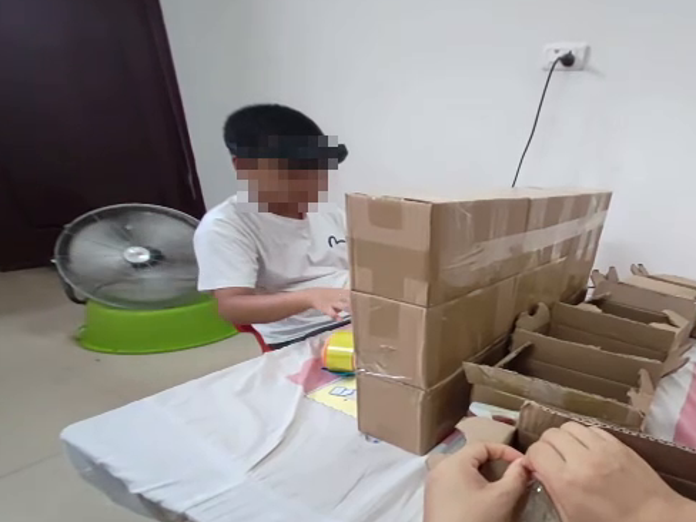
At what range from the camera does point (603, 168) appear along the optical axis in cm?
119.0

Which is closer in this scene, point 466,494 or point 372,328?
point 466,494

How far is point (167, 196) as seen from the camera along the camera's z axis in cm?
256.1

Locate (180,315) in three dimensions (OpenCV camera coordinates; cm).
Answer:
(-60.5, 28.9, 198.2)

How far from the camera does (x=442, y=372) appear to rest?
1.733 feet

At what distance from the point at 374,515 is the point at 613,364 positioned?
1.180 ft

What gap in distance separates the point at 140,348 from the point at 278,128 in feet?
4.755

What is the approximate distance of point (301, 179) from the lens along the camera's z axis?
1140mm

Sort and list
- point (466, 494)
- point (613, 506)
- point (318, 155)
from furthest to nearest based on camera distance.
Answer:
point (318, 155) > point (466, 494) > point (613, 506)

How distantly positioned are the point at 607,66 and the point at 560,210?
84.8cm

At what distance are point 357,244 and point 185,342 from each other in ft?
5.380

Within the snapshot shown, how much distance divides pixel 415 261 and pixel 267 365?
1.700 feet

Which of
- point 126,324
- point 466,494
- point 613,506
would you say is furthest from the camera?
point 126,324

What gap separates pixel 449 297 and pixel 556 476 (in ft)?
0.909

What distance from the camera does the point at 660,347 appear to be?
1.901 feet

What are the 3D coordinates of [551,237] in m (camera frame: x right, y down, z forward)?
(0.309, -0.055, 0.656)

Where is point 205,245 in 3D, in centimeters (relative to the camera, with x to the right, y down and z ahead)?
(-29.1, -3.5, 114.9)

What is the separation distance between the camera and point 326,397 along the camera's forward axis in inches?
28.73

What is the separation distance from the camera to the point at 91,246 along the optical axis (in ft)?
6.950

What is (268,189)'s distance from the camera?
1.154 meters

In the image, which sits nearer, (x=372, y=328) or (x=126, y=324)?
(x=372, y=328)

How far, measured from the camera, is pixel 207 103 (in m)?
2.256

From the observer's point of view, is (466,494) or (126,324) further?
(126,324)
